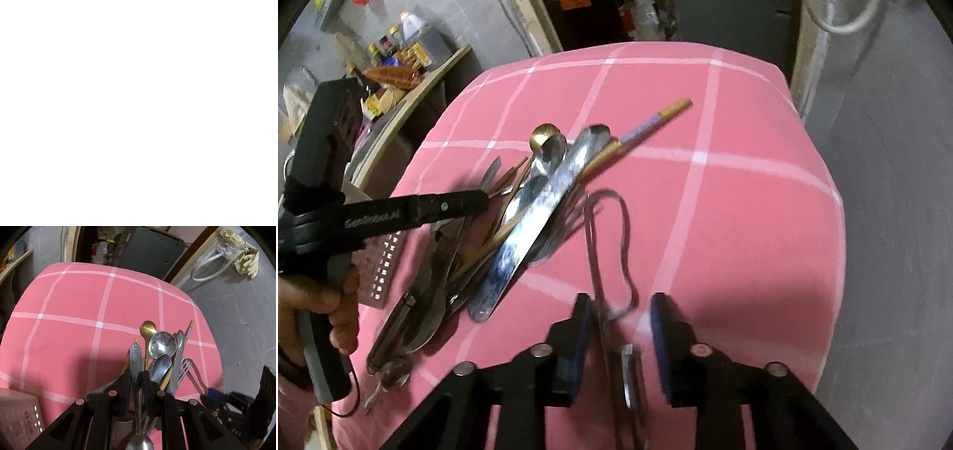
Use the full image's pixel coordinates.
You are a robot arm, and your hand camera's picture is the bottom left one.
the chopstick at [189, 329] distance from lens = 19.7 cm
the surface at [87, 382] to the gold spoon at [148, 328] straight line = 11.4 cm
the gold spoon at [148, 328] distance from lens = 15.7 cm
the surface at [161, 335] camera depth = 15.5 cm
